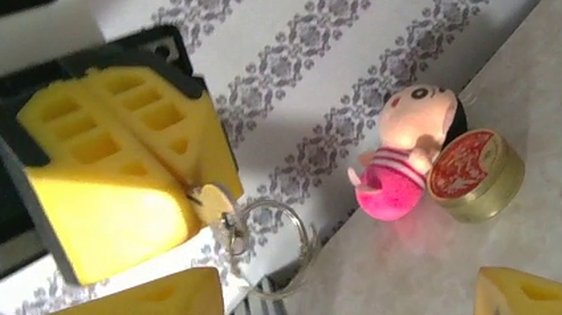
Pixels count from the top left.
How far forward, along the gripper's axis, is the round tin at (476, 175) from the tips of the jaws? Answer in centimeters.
Something like 36.6 cm.
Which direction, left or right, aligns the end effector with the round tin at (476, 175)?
Right for the round tin at (476, 175).
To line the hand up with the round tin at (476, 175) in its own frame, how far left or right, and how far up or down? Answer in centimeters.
Move 13.1 cm right and 22.4 cm down.
